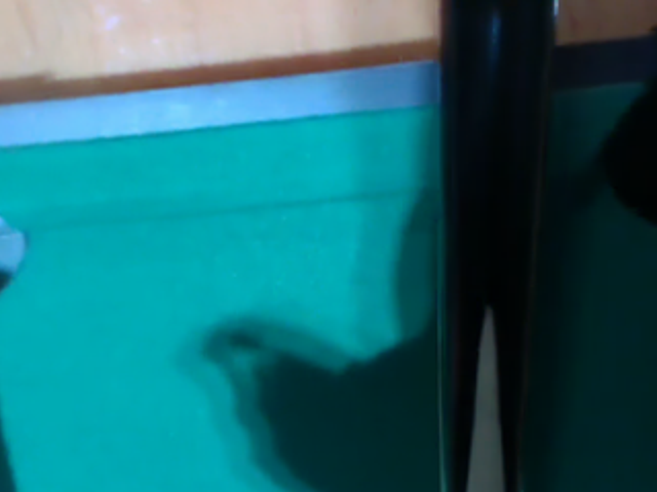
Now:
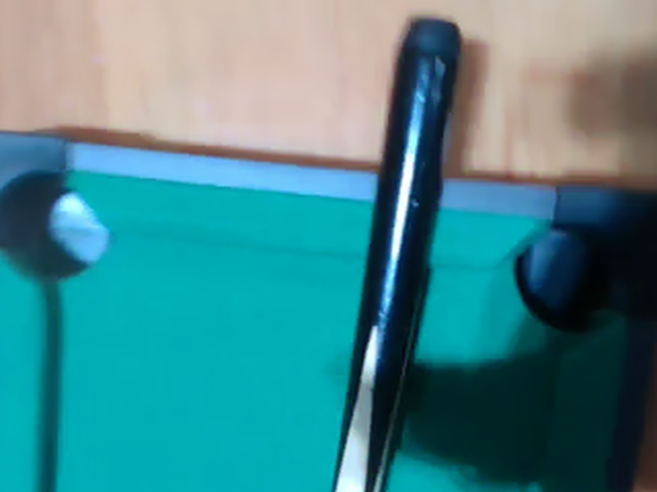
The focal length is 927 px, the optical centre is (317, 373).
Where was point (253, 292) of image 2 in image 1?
[245, 268]
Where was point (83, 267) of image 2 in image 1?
[0, 281]
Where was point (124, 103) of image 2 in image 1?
[0, 40]
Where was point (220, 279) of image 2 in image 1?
[195, 261]
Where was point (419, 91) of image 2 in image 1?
out of view
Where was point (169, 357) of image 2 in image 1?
[149, 382]
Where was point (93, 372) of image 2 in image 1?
[49, 424]
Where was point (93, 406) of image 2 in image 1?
[61, 469]
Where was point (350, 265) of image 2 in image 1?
[371, 203]
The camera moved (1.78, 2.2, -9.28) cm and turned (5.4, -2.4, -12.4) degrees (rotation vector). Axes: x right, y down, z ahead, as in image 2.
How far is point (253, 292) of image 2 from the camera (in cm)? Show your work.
Match in image 1: (245, 268)
Lens distortion: small
Without the rotation = (245, 268) rotated by (-5.4, 2.4, 12.4) degrees = (299, 347)
Disparity in y = 347 - 292 = 55 px
Pixels from centre = 347 - 373 = -26 px
Depth = (focal length × move down - pixels from centre × move ahead) / disparity = (927 × 2.2 - (-26) × (-9.28)) / 55 = (2039.4 - 241.28) / 55 = 1798.12 / 55 = 32.7 cm
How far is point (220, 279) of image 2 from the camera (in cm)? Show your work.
Match in image 1: (195, 261)
Lens distortion: small
Without the rotation = (195, 261) rotated by (-5.4, 2.4, 12.4) degrees = (252, 329)
Disparity in y = 329 - 279 = 50 px
Pixels from centre = 329 - 373 = -44 px
Depth = (focal length × move down - pixels from centre × move ahead) / disparity = (927 × 2.2 - (-44) × (-9.28)) / 50 = (2039.4 - 408.32) / 50 = 1631.08 / 50 = 32.6 cm
